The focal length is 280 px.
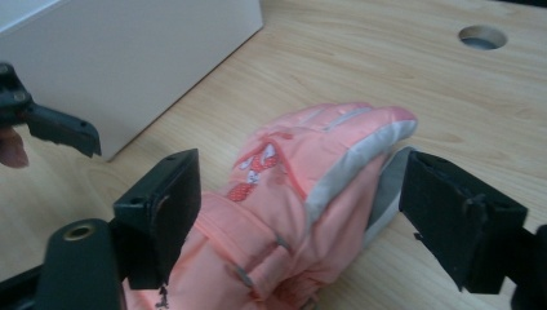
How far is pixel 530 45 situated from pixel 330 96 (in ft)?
0.759

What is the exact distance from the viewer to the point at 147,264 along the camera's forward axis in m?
0.069

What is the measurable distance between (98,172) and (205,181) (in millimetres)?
121

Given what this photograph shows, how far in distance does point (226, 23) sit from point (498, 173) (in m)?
0.325

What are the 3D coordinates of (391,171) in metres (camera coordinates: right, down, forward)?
(0.093, 0.013, 0.219)

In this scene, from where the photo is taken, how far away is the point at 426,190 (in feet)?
0.272

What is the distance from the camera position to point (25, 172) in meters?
0.305

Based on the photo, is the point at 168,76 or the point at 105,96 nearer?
the point at 105,96

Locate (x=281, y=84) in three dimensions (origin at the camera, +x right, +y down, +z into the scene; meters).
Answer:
(0.010, -0.083, 0.332)

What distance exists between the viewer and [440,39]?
1.116ft

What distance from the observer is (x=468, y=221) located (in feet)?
0.218

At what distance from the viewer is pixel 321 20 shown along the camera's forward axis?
400 mm

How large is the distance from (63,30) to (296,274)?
251mm

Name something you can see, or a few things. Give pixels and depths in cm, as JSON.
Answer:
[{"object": "glove", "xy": [290, 194], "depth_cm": 15.1}]

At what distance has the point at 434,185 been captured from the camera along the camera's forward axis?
0.260 feet

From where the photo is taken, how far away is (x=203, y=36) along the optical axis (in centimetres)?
32.8

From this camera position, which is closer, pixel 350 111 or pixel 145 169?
pixel 350 111

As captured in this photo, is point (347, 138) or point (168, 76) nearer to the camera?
point (347, 138)
